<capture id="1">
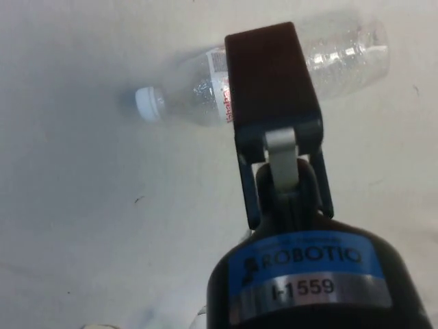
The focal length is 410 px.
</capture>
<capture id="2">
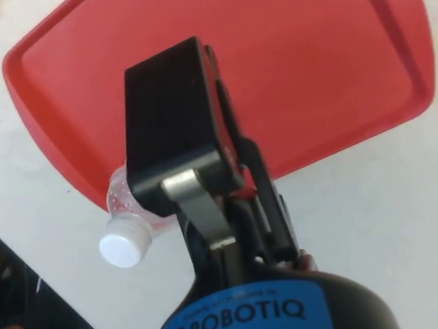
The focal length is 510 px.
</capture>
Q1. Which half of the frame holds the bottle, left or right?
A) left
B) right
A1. A)

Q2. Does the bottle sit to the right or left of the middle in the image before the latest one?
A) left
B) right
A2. B)

